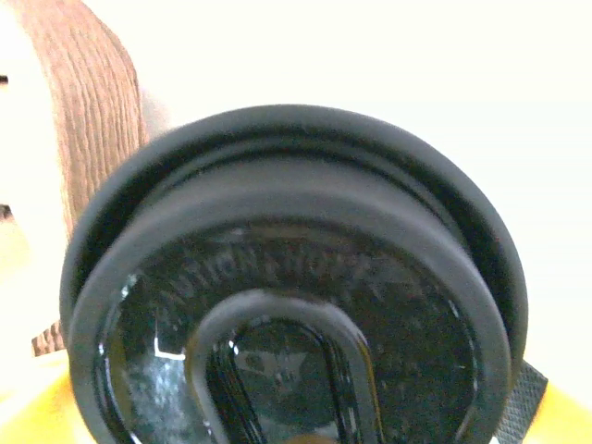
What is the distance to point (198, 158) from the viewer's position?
0.064 meters

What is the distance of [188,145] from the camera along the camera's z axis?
0.207ft

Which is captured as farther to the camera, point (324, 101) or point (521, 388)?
point (324, 101)

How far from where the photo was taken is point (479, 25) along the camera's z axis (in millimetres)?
144

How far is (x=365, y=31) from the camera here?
0.147m

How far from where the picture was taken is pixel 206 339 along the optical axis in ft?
0.190

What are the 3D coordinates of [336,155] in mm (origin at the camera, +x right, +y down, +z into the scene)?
(8, -12, 62)

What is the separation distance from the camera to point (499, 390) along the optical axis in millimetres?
61

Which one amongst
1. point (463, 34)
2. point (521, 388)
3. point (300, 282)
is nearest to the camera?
point (300, 282)

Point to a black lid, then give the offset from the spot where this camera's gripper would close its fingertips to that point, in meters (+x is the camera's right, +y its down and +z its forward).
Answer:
(296, 306), offset (-0.001, -0.023, -0.038)

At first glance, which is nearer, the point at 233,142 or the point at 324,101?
the point at 233,142

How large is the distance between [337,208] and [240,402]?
0.126 feet

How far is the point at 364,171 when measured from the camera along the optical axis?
0.201 feet

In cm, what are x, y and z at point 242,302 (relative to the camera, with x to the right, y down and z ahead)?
(-0.8, 1.2, 5.6)

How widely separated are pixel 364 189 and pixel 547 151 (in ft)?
0.482

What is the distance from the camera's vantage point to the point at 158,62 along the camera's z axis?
0.157 metres

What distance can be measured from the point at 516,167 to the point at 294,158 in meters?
0.143
